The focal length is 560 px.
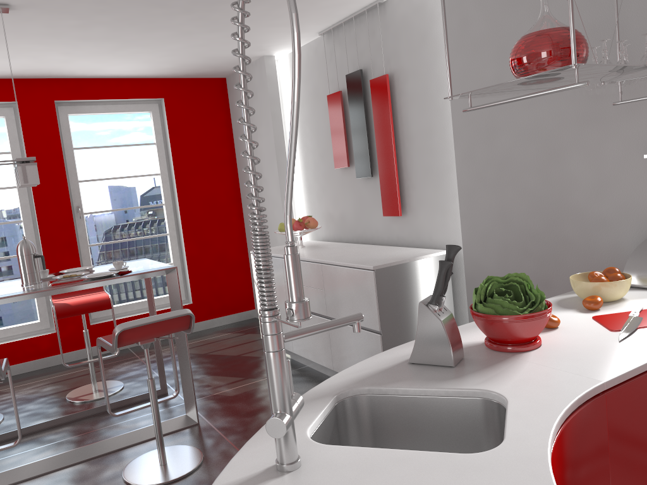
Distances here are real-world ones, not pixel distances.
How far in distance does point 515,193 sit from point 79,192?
4.11 metres

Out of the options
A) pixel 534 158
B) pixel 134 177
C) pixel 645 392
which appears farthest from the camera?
pixel 134 177

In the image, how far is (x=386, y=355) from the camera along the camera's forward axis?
1673 mm

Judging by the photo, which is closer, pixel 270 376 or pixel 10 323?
pixel 270 376

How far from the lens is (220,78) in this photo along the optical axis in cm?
589

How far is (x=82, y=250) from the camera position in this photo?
5.36m

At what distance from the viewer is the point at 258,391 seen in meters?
3.93

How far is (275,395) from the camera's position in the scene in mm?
1046

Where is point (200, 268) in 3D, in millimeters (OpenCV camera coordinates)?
(-1285, 268, 5859)

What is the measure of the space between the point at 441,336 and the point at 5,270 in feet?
15.6

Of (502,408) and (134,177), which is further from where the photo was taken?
(134,177)

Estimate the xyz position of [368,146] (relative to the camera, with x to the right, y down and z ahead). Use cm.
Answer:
(34, -72, 422)

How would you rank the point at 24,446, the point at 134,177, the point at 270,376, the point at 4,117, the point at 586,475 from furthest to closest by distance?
the point at 134,177 → the point at 4,117 → the point at 24,446 → the point at 586,475 → the point at 270,376

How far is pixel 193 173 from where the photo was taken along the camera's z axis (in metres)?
5.78

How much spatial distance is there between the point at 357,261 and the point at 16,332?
345 centimetres

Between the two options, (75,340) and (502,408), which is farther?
(75,340)

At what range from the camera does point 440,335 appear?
1.51 meters

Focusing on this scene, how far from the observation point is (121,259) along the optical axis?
5.57m

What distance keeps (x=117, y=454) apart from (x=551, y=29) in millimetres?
3040

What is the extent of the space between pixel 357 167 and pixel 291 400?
3.41m

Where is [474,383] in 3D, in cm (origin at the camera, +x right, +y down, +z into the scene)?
(37, 35, 139)

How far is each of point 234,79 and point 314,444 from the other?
16.8ft

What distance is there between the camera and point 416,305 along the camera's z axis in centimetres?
350
